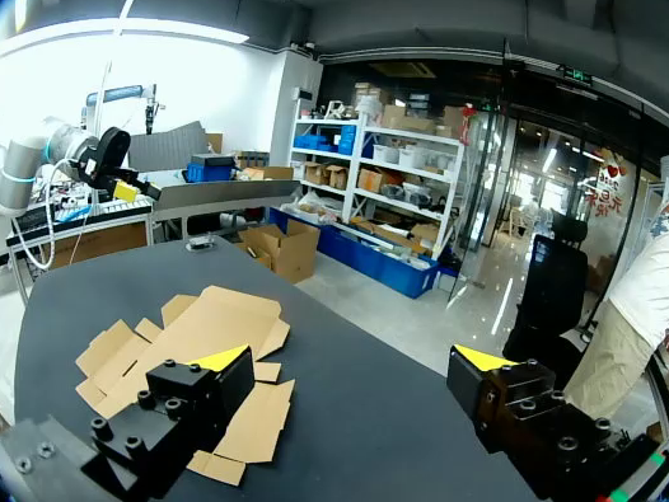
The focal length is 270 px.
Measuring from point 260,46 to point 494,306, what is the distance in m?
4.43

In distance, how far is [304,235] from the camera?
2.14 m

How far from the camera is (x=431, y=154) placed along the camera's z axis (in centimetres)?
249.4

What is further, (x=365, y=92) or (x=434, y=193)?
(x=365, y=92)

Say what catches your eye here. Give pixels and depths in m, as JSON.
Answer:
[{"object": "box", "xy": [192, 347], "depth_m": 0.393}]

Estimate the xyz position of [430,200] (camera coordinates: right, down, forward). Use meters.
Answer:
(0.943, -0.510, 2.501)

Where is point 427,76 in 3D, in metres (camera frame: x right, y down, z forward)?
(1.398, -2.742, 3.355)

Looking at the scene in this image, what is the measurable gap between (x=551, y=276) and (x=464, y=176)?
4.768 feet

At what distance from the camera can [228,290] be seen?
0.58 m

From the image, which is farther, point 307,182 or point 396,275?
point 307,182

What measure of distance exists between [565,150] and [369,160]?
3.55 meters

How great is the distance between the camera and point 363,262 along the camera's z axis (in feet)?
8.29

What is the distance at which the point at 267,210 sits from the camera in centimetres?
278.9

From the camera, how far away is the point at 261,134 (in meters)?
3.50

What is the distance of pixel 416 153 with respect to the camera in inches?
95.37

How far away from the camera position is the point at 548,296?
1062 mm

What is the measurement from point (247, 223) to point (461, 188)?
2.25m

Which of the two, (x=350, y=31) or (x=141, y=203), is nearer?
(x=141, y=203)
